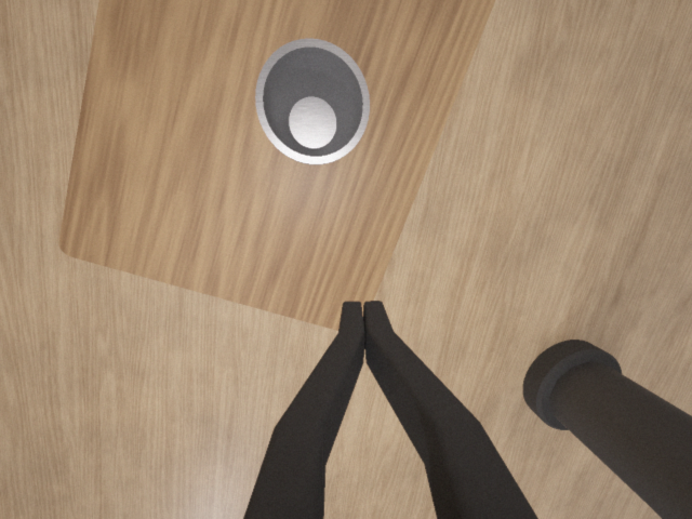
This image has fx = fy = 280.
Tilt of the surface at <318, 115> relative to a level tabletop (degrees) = 0
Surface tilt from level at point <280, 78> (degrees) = 82
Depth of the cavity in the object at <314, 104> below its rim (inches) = 1.8
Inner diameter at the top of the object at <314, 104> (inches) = 2.1
